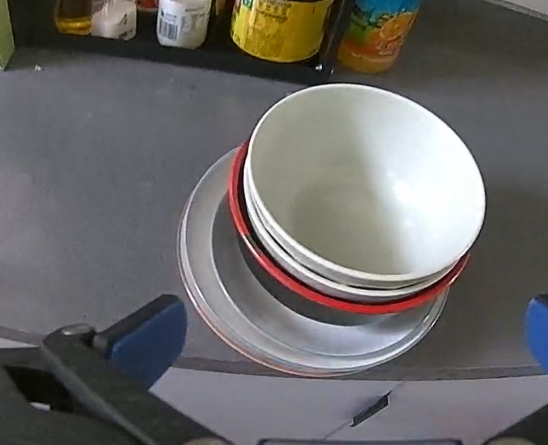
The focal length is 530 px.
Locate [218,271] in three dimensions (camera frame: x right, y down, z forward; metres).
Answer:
(-0.040, 0.035, 0.370)

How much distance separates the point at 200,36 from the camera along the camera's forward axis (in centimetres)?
53.3

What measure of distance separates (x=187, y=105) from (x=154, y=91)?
39 millimetres

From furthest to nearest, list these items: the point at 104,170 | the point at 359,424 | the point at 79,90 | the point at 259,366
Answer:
the point at 359,424
the point at 79,90
the point at 104,170
the point at 259,366

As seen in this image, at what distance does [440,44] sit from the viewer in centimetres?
65.9

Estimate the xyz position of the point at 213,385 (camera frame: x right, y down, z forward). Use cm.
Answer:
(-6.1, 15.4, 47.8)

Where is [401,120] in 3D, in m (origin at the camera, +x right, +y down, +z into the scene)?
(0.094, -0.076, 0.377)

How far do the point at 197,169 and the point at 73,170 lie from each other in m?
0.116

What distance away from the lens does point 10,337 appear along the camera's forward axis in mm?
361

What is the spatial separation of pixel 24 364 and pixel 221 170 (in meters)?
0.343

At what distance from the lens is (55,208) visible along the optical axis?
42.7 cm

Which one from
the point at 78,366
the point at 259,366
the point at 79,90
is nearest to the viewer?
the point at 78,366

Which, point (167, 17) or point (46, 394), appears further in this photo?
point (167, 17)

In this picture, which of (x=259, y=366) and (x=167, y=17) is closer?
(x=259, y=366)

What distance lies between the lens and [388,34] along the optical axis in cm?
53.6

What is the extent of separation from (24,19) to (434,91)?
50.1 centimetres

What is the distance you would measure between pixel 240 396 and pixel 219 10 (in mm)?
403

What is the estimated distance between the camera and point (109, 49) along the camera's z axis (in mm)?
526

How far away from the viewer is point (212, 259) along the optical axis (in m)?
0.375

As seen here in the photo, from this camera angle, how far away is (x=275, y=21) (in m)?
0.490

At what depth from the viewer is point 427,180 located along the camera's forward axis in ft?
1.223

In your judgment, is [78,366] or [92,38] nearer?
[78,366]

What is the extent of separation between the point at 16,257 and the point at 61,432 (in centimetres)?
37.8
